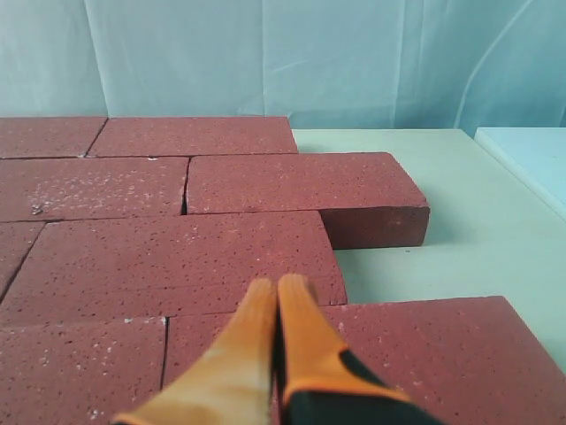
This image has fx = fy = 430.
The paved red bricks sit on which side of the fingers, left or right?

Left

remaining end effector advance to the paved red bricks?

About 20.2 cm

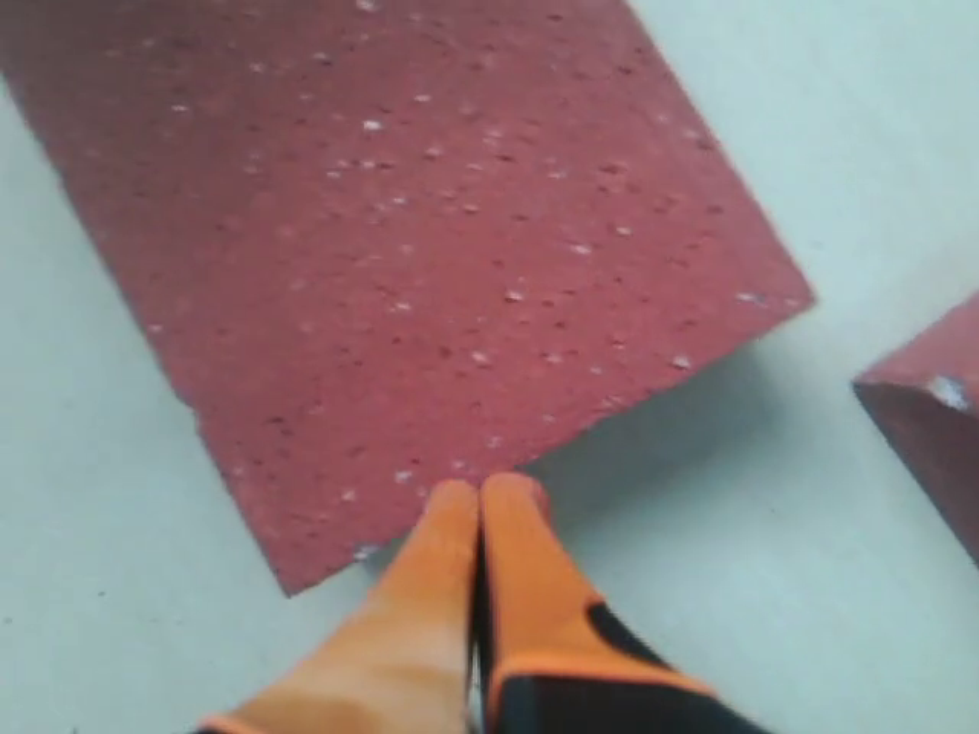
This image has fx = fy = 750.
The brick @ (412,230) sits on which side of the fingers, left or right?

Left

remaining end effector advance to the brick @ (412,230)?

About 4.6 cm

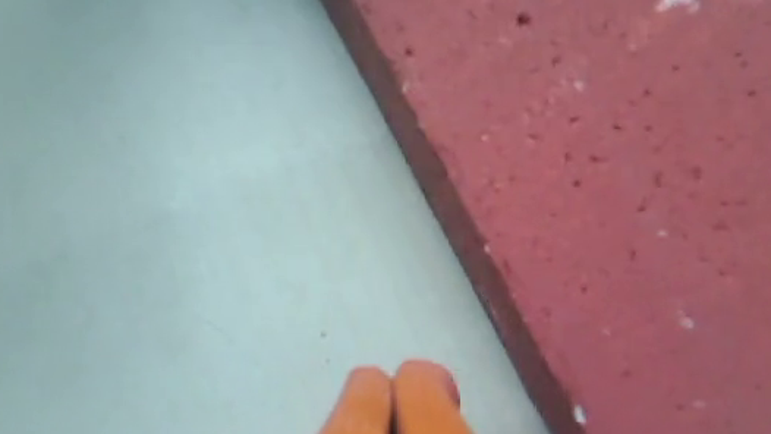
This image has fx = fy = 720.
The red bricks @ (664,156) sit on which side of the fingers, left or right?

Right

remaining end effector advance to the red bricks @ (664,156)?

About 2.7 cm

